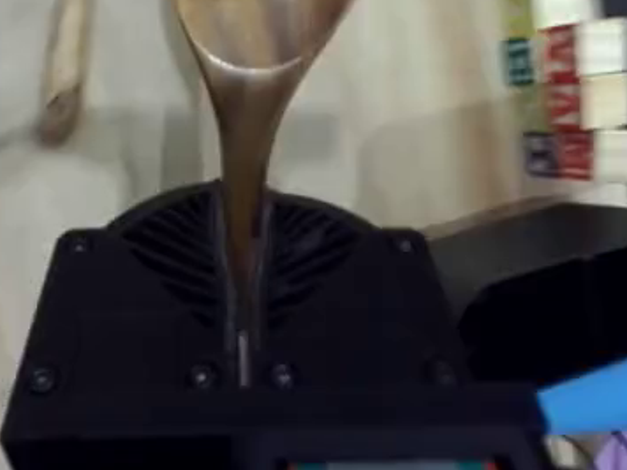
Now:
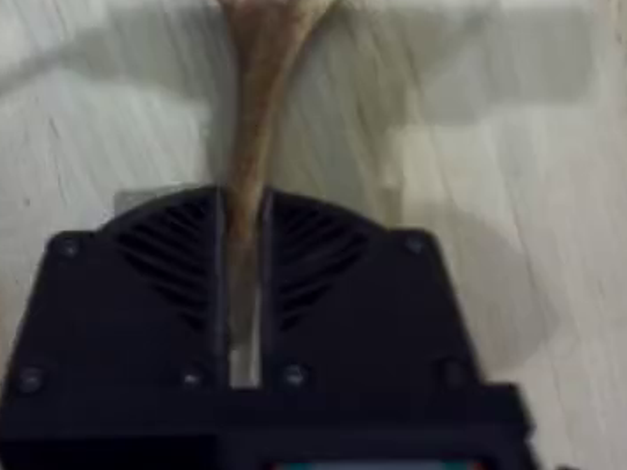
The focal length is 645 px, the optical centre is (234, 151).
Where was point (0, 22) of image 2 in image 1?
out of view
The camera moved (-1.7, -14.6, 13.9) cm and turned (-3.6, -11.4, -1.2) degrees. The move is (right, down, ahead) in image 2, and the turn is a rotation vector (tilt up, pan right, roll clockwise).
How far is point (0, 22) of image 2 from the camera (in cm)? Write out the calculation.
Match in image 1: out of view, so can't triangulate
Depth by eye ≈ 20.0 cm
